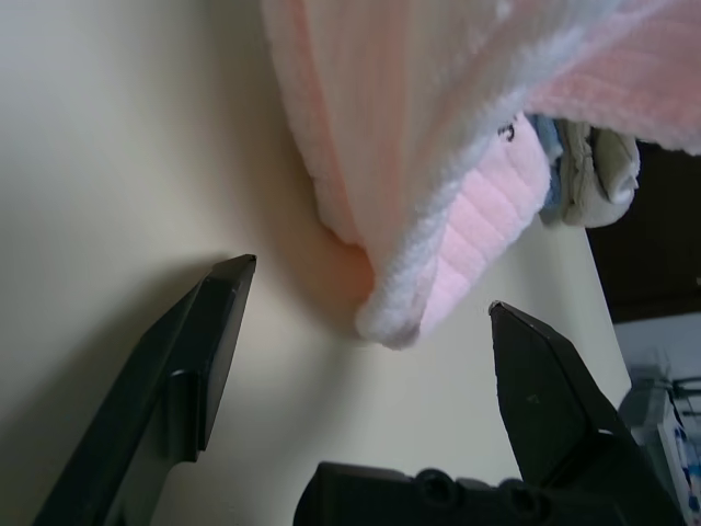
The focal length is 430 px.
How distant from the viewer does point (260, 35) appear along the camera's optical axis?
167mm

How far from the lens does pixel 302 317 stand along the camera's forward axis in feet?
0.491

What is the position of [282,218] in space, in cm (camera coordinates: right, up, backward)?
(-2.4, 1.7, -15.4)

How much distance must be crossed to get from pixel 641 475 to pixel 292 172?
134 mm

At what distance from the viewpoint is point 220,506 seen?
111mm

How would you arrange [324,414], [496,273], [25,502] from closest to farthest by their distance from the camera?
[25,502] → [324,414] → [496,273]

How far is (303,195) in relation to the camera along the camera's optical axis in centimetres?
16.4

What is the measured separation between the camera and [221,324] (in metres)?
0.084

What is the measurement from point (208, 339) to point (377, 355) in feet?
0.342

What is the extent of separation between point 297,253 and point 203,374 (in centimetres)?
8.6

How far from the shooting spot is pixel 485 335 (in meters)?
0.254

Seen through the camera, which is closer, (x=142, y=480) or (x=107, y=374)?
(x=142, y=480)

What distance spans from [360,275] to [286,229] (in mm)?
41

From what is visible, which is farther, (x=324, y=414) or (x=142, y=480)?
(x=324, y=414)

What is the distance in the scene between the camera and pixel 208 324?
0.083 m

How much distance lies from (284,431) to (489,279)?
186 millimetres

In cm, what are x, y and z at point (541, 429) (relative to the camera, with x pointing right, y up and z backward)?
(4.2, -3.6, -9.4)

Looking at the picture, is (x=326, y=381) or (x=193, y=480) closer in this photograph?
(x=193, y=480)

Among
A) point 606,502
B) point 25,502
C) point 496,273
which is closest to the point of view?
point 606,502

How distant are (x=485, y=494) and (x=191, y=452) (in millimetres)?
55

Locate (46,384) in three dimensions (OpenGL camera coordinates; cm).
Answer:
(-6.3, -2.5, -8.9)

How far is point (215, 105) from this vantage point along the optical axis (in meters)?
0.143

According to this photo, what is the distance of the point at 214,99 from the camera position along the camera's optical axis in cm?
14.3
